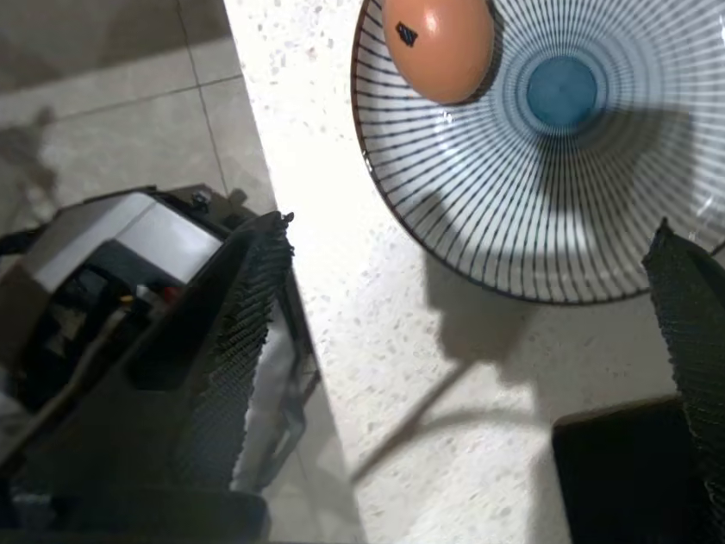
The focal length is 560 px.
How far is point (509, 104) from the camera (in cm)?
24.4
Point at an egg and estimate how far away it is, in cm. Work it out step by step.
Position in the image: (437, 21)
Opposite edges: (384, 30), (493, 30)
Apparent span = 493 − 384 = 109 px
True span ≈ 4.0 cm
Distance from the camera = focal length × true span / apparent span = 560 × 4.0 / 109 = 20.6 cm
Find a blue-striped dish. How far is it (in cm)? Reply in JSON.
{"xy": [625, 127], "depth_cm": 24.3}
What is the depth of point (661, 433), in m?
0.27
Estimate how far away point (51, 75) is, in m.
1.06
